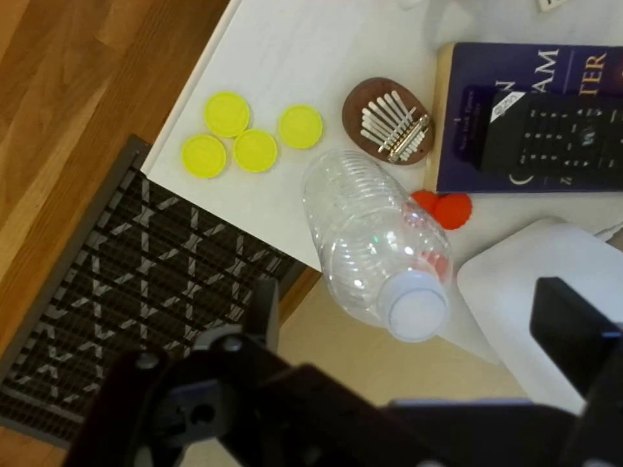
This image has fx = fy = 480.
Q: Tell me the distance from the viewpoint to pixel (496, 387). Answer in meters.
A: 0.523m
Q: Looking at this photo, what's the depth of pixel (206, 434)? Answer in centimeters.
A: 11.5cm
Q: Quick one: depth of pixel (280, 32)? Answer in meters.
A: 0.323m
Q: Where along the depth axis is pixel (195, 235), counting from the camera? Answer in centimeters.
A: 109.3cm
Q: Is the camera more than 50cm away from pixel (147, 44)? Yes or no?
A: yes
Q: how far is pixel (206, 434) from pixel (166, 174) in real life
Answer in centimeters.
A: 26.5cm
